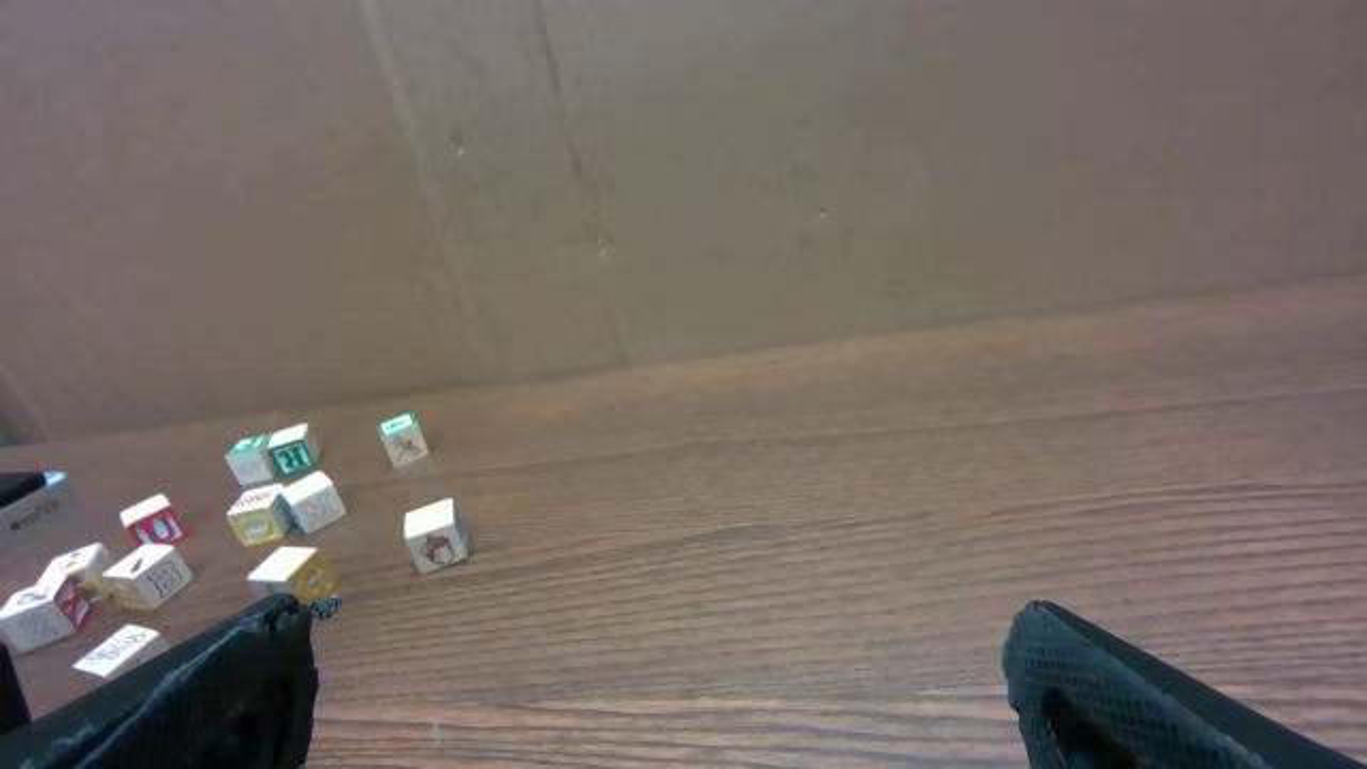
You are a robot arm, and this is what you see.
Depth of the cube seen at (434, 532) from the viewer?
That's 16.4 in.

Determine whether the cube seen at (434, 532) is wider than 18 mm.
Yep

